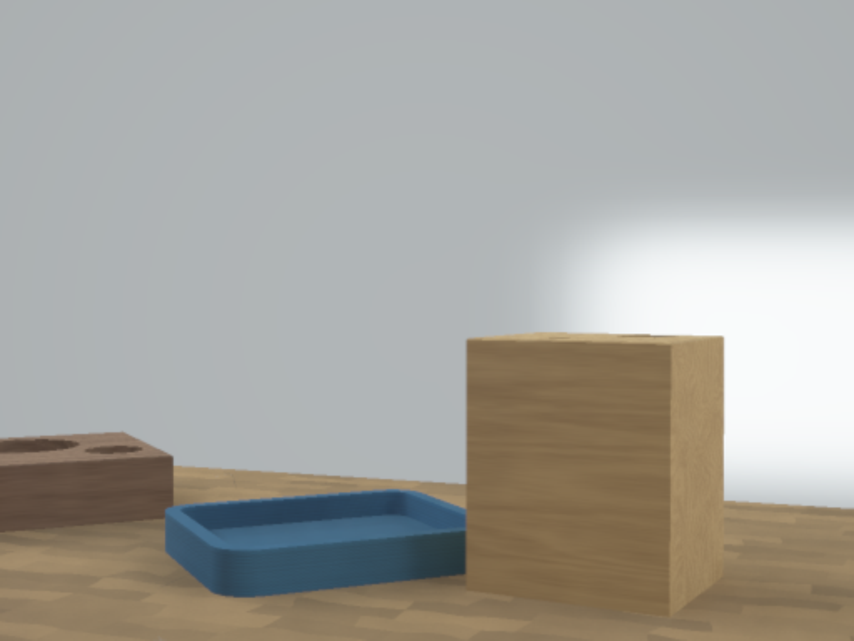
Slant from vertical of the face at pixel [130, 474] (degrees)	0°
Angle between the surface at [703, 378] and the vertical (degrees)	0°
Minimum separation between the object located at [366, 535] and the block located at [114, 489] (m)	0.05 metres
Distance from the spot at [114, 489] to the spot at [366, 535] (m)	0.11 metres
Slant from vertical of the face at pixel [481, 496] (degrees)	0°
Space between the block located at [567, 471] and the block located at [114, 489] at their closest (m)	0.16 metres
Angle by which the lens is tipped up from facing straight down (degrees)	88°
